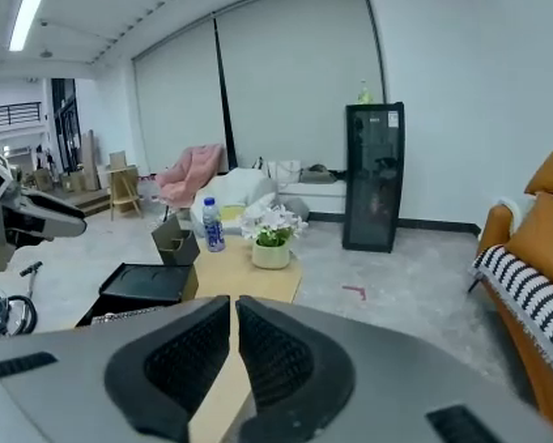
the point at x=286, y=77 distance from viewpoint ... 1.78 metres
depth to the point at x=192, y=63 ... 1.95 metres
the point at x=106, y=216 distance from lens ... 2.34 metres
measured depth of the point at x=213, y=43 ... 1.78 metres
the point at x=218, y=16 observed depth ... 1.61 metres
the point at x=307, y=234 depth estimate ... 1.85 metres
